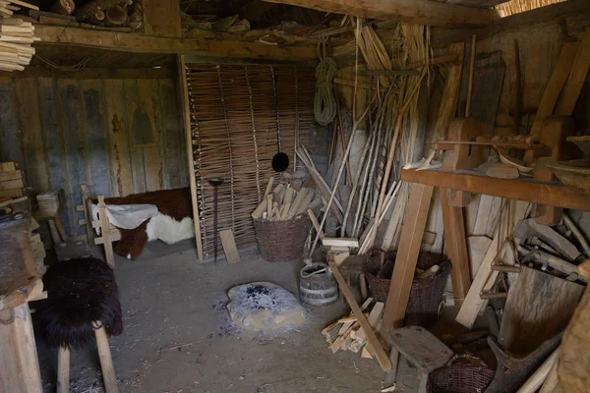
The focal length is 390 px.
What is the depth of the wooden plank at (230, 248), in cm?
436.7
